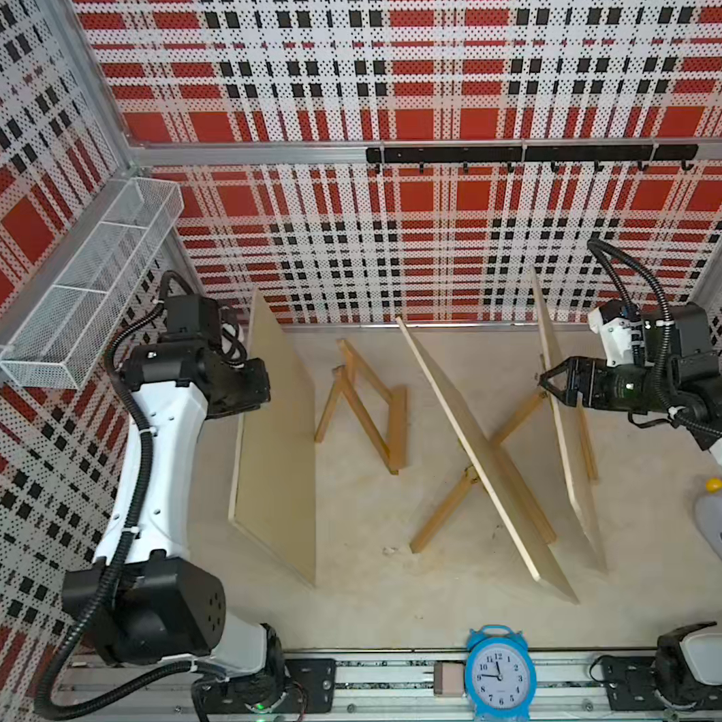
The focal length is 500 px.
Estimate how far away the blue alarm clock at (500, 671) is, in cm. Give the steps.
Opposite edges: (466, 671), (535, 671)
Physical span ≈ 10.1 cm
Span in the image = 535 - 466 = 69 px
Depth = focal length × physical span / span in the image = 500 × 10.1 / 69 = 73.2 cm
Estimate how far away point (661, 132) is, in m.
0.910
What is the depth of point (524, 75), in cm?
83.0
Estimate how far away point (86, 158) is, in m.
0.830
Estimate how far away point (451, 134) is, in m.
0.909
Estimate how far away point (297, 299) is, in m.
1.224
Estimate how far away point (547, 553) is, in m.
0.834
